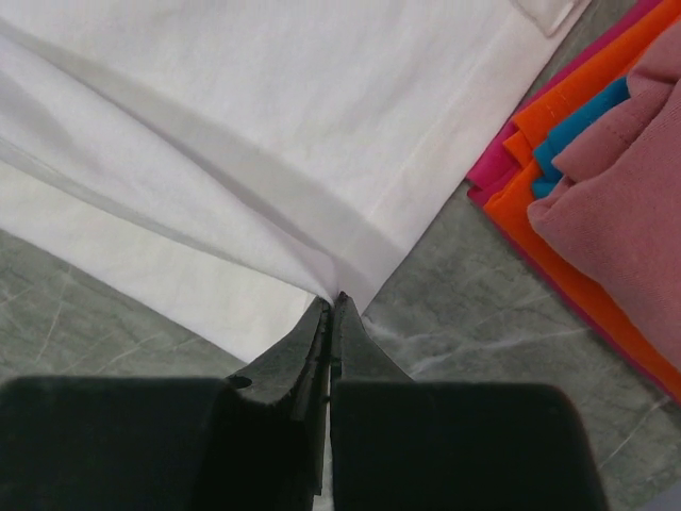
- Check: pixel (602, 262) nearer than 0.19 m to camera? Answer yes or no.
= yes
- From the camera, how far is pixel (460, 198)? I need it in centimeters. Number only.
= 18.8
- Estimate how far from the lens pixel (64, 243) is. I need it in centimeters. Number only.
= 17.8
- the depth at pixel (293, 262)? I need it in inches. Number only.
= 6.3
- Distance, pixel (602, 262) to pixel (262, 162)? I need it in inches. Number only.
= 5.1
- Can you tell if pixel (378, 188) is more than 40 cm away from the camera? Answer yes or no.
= no
